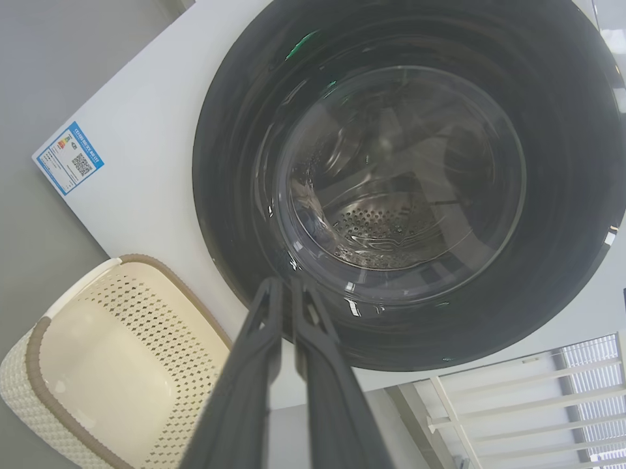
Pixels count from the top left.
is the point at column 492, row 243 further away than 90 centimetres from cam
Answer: No.
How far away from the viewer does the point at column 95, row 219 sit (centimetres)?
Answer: 45.8 centimetres.
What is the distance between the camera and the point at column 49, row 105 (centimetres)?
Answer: 51.1 centimetres.
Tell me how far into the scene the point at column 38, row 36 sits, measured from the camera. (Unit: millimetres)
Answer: 537 millimetres.
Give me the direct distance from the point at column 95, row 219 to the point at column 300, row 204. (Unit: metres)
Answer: 0.318 metres.
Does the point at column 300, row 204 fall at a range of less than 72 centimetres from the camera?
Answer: Yes.
